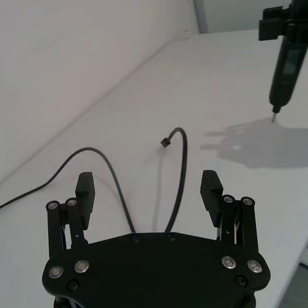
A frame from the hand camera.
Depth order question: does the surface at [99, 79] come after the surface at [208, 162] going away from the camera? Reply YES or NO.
YES
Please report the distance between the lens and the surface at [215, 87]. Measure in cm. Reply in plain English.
The z-distance from the camera to the surface at [215, 87] is 57.8 cm.
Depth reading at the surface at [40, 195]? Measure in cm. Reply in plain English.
The estimated depth of the surface at [40, 195] from the camera is 43.7 cm.
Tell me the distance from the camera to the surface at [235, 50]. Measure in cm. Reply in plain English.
The surface at [235, 50] lies at roughly 69.7 cm from the camera.
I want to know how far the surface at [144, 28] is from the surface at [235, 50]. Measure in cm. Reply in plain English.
The 3D distance between the surface at [144, 28] and the surface at [235, 50] comes to 27.4 cm.
